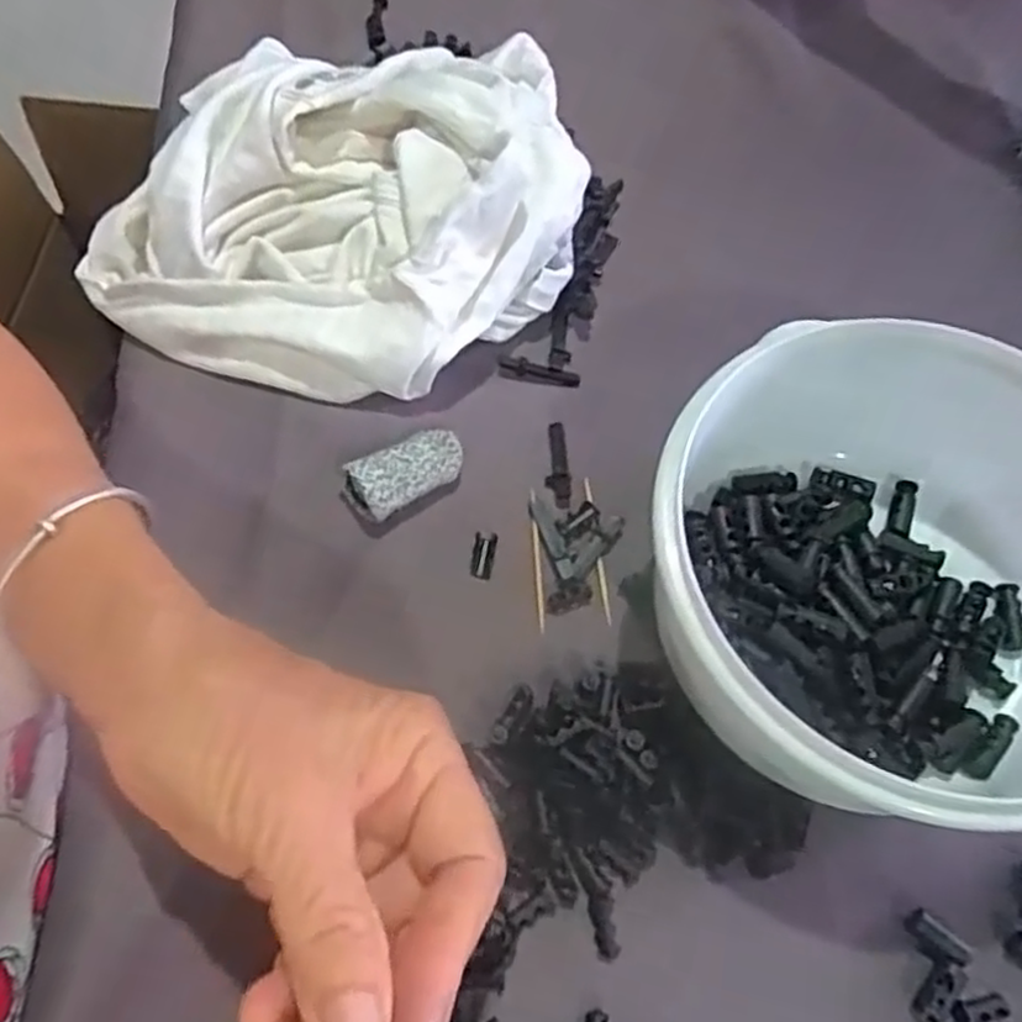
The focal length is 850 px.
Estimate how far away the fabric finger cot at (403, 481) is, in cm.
33.5
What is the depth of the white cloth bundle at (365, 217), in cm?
37.0
